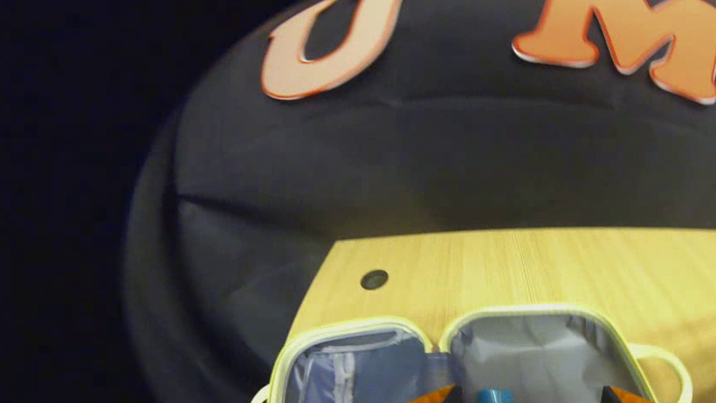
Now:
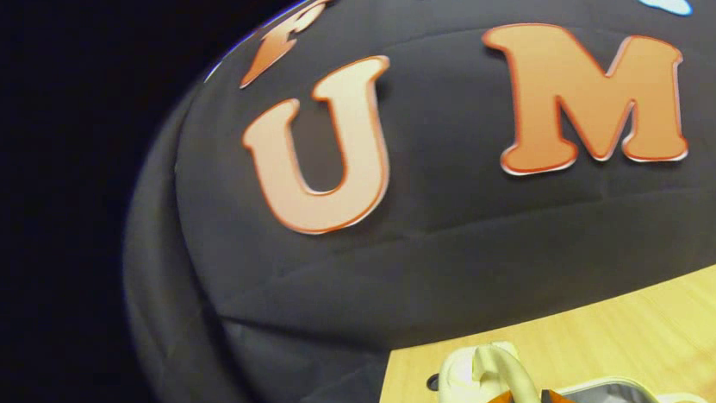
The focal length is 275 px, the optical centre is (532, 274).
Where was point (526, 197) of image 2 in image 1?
[529, 83]
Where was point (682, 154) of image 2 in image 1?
[711, 98]
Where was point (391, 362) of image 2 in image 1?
[331, 254]
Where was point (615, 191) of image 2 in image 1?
[629, 108]
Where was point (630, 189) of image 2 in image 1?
[645, 112]
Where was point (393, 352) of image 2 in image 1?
[337, 243]
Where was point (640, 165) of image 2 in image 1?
[663, 93]
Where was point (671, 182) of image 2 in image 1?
[690, 122]
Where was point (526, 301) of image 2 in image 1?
[496, 207]
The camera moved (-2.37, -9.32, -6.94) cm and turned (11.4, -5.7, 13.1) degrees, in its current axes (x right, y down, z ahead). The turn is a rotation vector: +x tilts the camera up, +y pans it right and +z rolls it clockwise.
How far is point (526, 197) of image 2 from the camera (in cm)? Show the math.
Same point in image 1: (529, 83)
Lens distortion: too large to triangulate
Depth ~ 43.0 cm
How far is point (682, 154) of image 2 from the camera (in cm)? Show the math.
Same point in image 1: (711, 98)
Lens distortion: too large to triangulate
Depth ~ 43.3 cm
